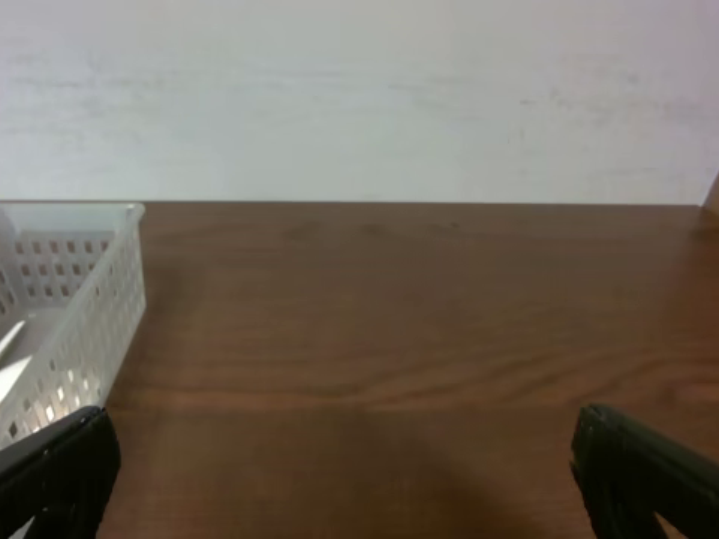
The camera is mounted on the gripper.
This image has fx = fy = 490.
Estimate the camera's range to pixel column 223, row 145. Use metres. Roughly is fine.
About 0.58m.
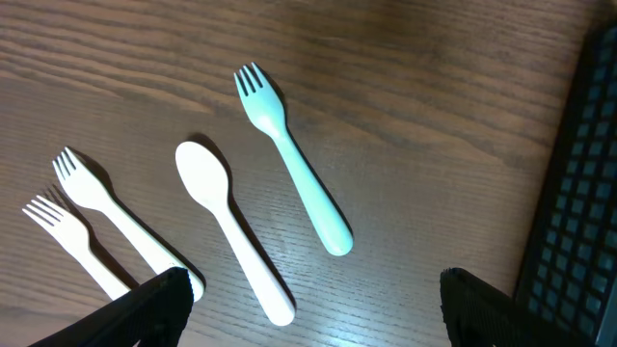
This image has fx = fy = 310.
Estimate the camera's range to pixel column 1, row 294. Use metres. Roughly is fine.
About 0.26m.
